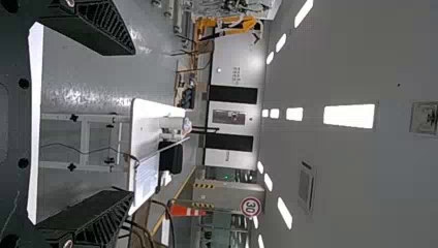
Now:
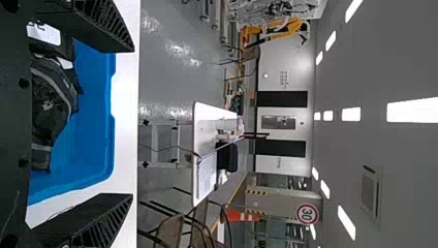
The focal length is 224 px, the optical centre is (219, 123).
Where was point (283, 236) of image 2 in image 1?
[228, 226]
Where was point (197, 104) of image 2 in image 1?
[137, 101]
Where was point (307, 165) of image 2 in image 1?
[253, 159]
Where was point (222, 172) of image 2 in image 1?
[165, 173]
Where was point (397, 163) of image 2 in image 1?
[329, 161]
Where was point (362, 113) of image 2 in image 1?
[303, 113]
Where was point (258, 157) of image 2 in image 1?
[208, 151]
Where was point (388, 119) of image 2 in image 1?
[325, 121]
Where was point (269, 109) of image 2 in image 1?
[220, 103]
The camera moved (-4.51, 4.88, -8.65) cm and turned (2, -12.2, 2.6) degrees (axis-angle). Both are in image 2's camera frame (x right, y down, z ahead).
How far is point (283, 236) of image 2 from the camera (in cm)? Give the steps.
Same point in image 1: (228, 226)
Lens distortion: small
With the camera's turn undone = (228, 226) rotated by (-2, 12.2, -2.6) degrees = (283, 238)
Disparity in y = 238 - 236 = 2 px, too small to triangulate
Depth by eye ≈ 920.0 cm
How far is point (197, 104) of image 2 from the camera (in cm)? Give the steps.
Same point in image 1: (137, 101)
Lens distortion: small
With the camera's turn undone = (137, 101) rotated by (-2, 12.2, -2.6) degrees = (187, 112)
Disparity in x = 187 - 197 = -10 px
Pixels from centre = 187 - 219 = -32 px
Depth = (focal length · move right - pixels from centre · move ahead) / disparity = (224 · (-4.51) - (-32) · (-8.65)) / (-10) = (-1010.24 - 276.8) / (-10) = -1287.04 / (-10) = 128.7 cm
